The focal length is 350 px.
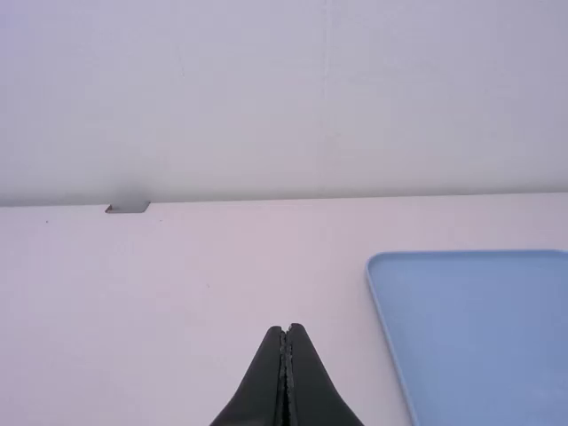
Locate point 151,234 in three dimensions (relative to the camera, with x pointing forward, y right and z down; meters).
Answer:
(0.495, -0.191, 0.025)

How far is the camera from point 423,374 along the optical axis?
0.296m

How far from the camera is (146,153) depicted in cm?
56.3

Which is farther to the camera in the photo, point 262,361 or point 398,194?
point 398,194

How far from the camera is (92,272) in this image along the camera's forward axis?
1.392 feet

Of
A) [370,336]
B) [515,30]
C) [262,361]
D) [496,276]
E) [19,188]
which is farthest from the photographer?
[19,188]

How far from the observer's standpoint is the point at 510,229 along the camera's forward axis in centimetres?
49.4

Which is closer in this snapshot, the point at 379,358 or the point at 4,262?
the point at 379,358

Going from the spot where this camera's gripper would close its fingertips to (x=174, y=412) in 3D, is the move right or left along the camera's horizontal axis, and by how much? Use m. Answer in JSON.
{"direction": "left", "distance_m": 0.089}

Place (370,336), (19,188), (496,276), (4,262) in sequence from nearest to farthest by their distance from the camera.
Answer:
(370,336) → (496,276) → (4,262) → (19,188)

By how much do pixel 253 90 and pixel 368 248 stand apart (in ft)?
0.937

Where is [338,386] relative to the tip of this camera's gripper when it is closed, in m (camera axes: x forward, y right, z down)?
(0.197, 0.044, 0.108)

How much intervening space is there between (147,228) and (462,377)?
0.431 m

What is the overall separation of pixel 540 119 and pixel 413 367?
485 millimetres

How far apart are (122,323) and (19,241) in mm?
255

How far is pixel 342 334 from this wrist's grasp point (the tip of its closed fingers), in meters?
0.262

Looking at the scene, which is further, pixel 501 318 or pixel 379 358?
pixel 501 318

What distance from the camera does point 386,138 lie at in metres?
0.562

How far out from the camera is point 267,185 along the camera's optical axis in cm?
59.9

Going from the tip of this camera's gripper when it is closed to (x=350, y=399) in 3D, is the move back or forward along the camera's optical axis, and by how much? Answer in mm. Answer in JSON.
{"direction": "forward", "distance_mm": 186}

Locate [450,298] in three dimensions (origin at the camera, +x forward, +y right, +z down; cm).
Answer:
(37.3, 17.8, 8.8)

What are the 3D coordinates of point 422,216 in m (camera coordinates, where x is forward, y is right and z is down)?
(0.529, 0.210, 0.000)

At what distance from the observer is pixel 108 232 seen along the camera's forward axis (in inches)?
19.74

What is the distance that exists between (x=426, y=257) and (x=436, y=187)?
0.226m

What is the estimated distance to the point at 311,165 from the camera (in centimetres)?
58.3

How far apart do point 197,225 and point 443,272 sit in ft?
1.108

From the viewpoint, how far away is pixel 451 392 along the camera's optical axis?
28.0cm
